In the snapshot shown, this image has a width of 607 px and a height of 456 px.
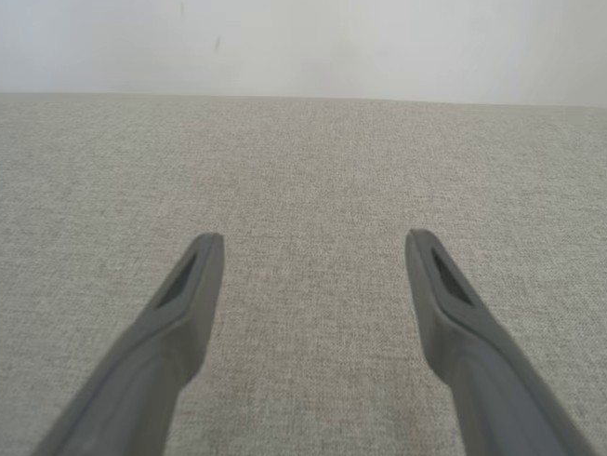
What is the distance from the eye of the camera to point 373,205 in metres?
0.219

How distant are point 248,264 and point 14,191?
5.22 inches

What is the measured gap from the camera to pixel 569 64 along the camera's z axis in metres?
0.466

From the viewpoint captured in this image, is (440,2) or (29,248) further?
(440,2)

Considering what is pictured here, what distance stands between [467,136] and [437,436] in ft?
0.689

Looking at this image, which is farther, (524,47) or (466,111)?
(524,47)

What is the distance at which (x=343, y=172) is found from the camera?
0.244 m

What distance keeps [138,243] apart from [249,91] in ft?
1.180

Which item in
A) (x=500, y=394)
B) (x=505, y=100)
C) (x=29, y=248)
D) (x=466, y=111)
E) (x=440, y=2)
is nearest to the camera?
(x=500, y=394)

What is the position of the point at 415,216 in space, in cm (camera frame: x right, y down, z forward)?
(5.3, -0.6, 21.1)

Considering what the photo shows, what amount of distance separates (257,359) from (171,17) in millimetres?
440

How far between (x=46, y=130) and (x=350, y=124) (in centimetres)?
19.3

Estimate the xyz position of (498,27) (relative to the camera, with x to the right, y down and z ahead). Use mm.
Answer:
(199, -206, 455)

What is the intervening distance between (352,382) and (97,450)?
9.7cm

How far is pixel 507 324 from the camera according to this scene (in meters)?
0.161

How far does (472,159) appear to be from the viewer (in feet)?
0.851

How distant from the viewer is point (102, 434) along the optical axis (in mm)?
64

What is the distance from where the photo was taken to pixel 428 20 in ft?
1.506

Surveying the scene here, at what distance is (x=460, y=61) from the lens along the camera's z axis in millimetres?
478

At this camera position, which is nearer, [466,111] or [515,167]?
[515,167]

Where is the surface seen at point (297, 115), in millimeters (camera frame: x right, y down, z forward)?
(-4, -78, 317)

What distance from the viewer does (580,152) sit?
0.891ft

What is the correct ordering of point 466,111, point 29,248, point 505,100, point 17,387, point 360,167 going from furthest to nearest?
1. point 505,100
2. point 466,111
3. point 360,167
4. point 29,248
5. point 17,387
